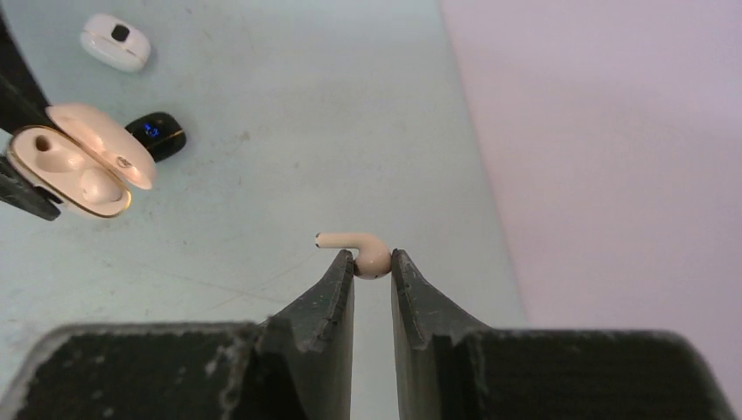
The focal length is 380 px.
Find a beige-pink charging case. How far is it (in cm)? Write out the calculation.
Position in the image: (94, 152)
Endpoints: (54, 194), (115, 122)
Span in pixels = sqrt((115 - 54)**2 + (194 - 122)**2) = 94 px
Actual span ~ 4.3 cm
Distance from the camera = focal length * actual span / span in pixels = 380 * 4.3 / 94 = 17.4 cm
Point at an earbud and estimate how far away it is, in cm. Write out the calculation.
Position in the image: (101, 190)
Endpoints: (96, 168), (104, 202)
Span in pixels = sqrt((104 - 96)**2 + (202 - 168)**2) = 35 px
Actual span ~ 1.7 cm
Distance from the camera = focal length * actual span / span in pixels = 380 * 1.7 / 35 = 18.5 cm
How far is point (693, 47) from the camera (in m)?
0.46
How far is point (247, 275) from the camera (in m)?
0.43
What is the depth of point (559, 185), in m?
0.62
